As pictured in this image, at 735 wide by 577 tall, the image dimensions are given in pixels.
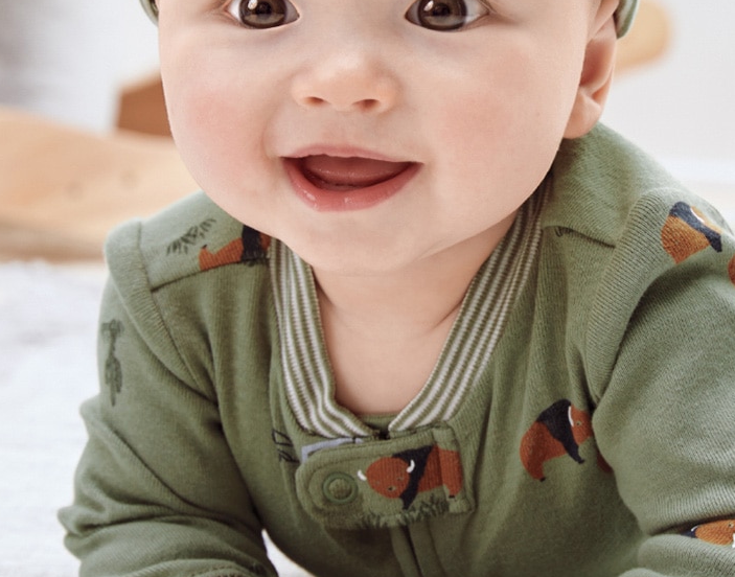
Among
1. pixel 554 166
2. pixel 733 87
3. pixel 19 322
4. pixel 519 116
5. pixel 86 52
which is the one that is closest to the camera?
pixel 519 116

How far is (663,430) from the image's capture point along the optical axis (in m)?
0.52

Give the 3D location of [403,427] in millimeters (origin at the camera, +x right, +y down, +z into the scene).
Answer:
(13, 52, 565)

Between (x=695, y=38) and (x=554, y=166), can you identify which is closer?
(x=554, y=166)

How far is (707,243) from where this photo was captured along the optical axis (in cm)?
53

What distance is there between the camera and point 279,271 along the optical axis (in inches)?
23.3

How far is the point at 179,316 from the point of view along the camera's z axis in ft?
1.94

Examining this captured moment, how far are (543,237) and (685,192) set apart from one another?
5 cm

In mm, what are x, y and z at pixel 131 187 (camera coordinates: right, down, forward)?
(-230, -98, 1449)

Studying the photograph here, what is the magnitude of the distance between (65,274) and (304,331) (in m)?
0.70

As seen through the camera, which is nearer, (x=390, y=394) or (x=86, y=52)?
(x=390, y=394)

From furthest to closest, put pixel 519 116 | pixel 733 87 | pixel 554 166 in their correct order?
pixel 733 87 > pixel 554 166 > pixel 519 116

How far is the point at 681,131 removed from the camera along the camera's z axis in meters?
2.05

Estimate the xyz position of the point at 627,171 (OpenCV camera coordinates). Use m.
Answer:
(0.10, -0.04, 0.56)

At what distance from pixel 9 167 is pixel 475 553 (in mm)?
880

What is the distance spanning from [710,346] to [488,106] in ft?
0.39

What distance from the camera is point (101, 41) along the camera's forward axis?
56.8 inches

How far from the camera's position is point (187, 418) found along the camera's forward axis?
60 centimetres

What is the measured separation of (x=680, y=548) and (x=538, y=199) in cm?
14

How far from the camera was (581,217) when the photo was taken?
54 centimetres

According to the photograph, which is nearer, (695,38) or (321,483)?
(321,483)

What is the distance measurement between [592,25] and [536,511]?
180mm

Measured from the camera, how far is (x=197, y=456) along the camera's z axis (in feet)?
1.96
